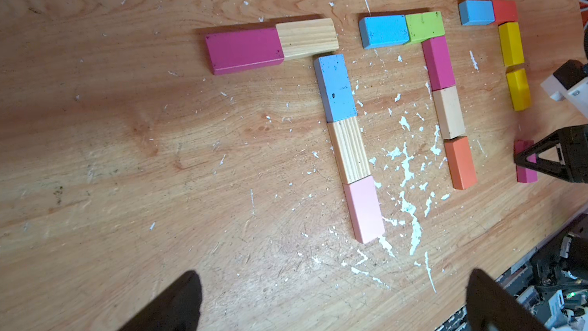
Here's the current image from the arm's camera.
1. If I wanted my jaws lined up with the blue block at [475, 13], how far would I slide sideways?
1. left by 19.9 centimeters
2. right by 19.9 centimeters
2
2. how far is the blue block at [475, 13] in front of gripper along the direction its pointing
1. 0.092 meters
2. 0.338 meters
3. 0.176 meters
2
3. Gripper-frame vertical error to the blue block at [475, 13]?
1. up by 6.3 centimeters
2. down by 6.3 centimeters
1
